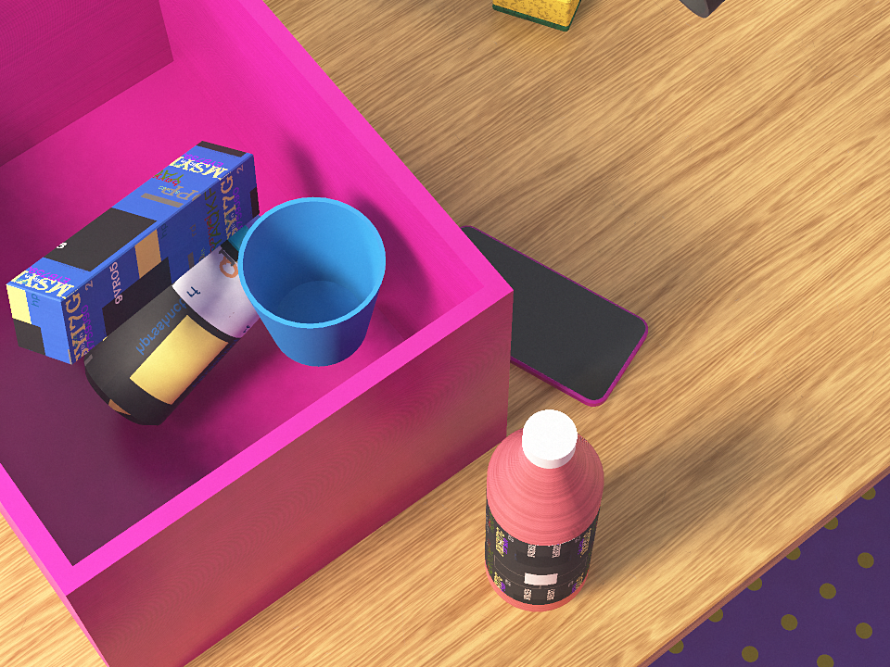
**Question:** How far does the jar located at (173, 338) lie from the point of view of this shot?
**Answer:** around 1.19 meters

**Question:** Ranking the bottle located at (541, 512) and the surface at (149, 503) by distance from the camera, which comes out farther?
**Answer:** the surface at (149, 503)

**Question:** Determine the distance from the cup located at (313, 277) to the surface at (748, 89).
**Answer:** around 0.39 meters

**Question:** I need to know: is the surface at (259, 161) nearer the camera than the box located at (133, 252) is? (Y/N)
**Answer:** N

